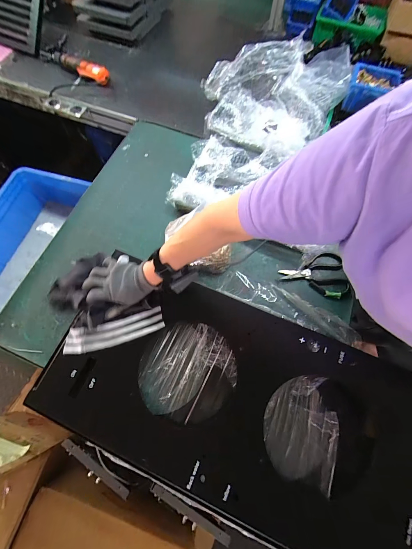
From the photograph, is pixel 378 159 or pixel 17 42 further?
pixel 17 42

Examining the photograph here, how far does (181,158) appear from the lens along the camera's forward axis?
75.3 centimetres

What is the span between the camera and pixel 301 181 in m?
0.24

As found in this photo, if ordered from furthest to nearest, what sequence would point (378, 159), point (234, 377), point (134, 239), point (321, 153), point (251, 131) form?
point (251, 131)
point (134, 239)
point (234, 377)
point (321, 153)
point (378, 159)

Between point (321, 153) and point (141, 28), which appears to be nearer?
point (321, 153)

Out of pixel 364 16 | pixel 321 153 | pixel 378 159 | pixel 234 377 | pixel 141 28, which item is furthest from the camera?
pixel 141 28

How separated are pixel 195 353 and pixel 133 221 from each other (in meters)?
0.40

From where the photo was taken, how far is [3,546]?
0.67 metres

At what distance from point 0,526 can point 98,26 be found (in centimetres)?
174.4

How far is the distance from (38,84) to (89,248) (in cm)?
79.9

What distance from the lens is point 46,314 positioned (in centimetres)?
55.0

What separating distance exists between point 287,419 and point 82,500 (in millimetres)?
818

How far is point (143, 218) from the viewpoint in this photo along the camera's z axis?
0.66m

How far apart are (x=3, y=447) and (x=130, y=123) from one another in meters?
1.17

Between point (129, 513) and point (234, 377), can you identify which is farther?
point (129, 513)

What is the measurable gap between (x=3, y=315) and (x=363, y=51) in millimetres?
1484

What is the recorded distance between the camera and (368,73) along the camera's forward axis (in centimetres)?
65.4

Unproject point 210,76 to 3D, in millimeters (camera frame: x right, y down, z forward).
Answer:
(17, -697, 816)

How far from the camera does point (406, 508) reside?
1.382 ft

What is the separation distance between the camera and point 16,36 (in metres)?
0.96

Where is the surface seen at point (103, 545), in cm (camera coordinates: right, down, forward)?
(-32.0, 84.5, 72.4)

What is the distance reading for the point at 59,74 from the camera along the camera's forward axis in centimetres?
90.2

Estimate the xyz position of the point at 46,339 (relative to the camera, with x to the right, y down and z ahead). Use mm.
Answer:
(-360, 148, 526)
